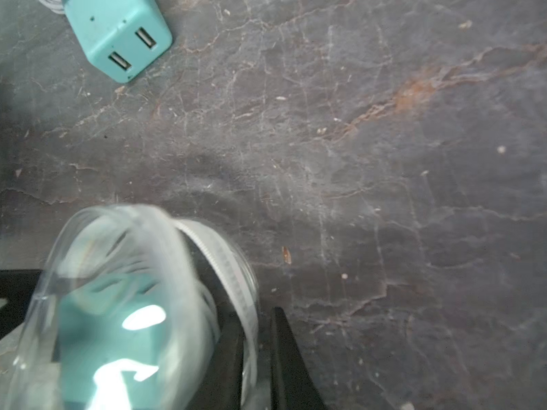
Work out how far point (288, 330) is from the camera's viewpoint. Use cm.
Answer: 8.6
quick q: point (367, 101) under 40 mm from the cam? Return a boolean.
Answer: false
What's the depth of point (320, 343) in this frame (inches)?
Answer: 3.8
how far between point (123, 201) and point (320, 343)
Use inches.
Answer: 4.7
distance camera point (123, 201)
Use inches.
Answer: 4.7
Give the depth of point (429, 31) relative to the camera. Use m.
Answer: 0.100
